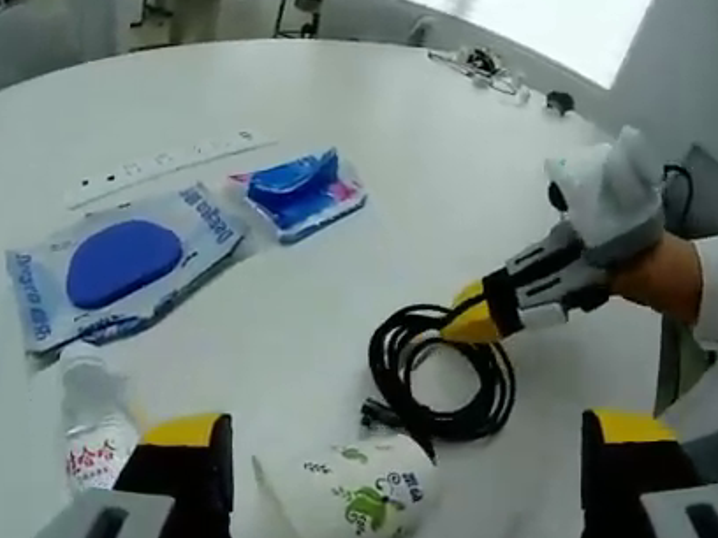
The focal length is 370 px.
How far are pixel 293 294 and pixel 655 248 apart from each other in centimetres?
27.6

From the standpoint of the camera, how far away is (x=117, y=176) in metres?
0.35

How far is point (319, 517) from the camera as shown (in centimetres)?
13.3

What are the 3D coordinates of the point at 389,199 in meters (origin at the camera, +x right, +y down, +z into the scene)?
(0.036, -0.083, 0.440)

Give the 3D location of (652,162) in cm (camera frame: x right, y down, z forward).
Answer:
(16.9, -6.2, 16.0)

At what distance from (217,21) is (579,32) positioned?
9.171 ft

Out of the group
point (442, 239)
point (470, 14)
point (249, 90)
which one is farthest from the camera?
point (470, 14)

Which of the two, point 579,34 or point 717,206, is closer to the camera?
point 717,206

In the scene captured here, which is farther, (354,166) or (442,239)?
(354,166)

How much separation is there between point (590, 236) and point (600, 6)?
91.33 inches

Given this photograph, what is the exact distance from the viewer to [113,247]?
0.875 feet

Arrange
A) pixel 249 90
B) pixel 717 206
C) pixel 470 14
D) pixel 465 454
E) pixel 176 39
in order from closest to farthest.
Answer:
pixel 465 454 < pixel 249 90 < pixel 717 206 < pixel 470 14 < pixel 176 39

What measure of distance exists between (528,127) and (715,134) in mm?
1561

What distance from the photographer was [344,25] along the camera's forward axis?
1449 millimetres

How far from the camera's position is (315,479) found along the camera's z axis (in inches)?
5.87

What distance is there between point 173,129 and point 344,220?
11.56 inches

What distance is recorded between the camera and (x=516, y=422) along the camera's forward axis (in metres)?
0.25

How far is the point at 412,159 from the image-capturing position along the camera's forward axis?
54.0 centimetres

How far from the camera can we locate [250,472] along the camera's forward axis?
7.60 inches

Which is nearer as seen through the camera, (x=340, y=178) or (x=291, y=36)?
(x=340, y=178)

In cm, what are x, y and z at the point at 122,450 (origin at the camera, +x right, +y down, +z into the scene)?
(-11.6, 8.7, 13.5)

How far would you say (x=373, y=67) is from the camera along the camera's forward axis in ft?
3.06

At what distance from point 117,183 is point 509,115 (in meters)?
0.98
